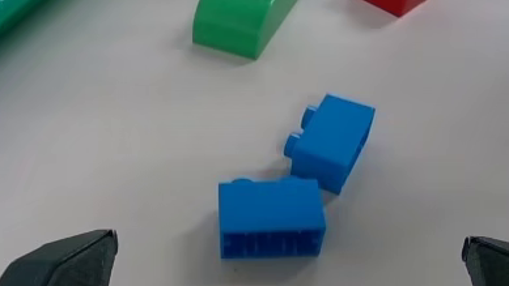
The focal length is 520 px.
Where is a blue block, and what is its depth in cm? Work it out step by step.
Pixel: (271, 220)
Edges: (220, 219), (323, 216)
Span in pixels = √((323 - 220)² + (219 - 216)²) = 103 px
Physical span ≈ 3.1 cm
Depth = focal length · physical span / span in pixels = 520 · 3.1 / 103 = 15.7 cm
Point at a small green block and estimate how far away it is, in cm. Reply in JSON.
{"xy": [245, 4], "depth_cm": 22.2}
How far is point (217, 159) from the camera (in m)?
0.189
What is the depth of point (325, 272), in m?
0.162
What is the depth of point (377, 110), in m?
0.206
